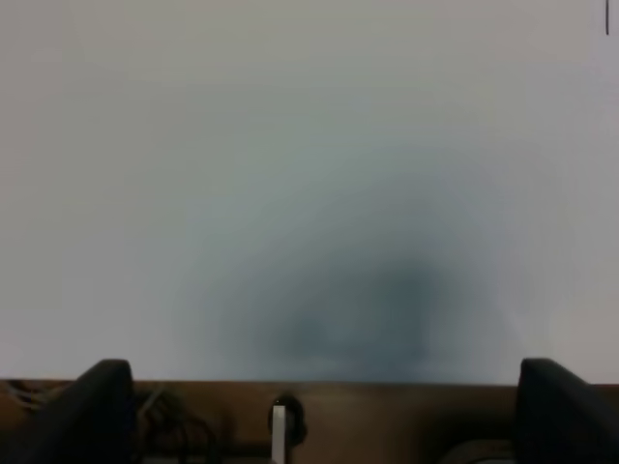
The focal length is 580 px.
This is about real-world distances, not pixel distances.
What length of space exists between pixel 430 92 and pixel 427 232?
3.31 inches

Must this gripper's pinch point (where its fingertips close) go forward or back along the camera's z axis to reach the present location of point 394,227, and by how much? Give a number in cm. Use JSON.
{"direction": "forward", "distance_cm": 21.5}

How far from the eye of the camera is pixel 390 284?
1.117 feet

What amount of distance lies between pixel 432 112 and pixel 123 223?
7.85 inches

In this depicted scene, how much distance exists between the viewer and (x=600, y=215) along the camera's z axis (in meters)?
0.33

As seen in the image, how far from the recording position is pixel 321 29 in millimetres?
361

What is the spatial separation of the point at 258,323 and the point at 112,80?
0.18 m

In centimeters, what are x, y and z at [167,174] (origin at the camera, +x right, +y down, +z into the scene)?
(-9.0, -3.8, 36.1)

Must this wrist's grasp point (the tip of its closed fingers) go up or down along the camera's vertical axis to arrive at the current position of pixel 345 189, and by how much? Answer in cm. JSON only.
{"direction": "up", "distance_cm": 5.7}

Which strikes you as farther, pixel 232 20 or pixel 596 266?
pixel 232 20

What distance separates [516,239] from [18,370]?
0.31m

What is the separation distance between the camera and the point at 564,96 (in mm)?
341

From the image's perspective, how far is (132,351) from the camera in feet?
1.17

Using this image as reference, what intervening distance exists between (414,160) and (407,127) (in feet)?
0.07

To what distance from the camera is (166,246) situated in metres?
0.36

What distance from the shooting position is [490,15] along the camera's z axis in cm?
35.2

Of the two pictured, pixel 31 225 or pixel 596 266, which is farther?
pixel 31 225

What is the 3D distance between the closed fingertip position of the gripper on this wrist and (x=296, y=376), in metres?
0.23

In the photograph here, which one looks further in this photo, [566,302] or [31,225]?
[31,225]

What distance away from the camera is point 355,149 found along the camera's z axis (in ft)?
1.14

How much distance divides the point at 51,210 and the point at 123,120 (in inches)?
2.83

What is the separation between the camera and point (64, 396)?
10.5 centimetres

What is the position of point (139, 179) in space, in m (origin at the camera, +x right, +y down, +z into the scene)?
(-0.108, -0.035, 0.363)

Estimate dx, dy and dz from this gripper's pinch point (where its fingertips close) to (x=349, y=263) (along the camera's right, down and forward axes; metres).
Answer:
(0.017, -0.014, 0.220)

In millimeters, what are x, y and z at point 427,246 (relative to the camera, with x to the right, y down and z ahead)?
(65, 6, 336)
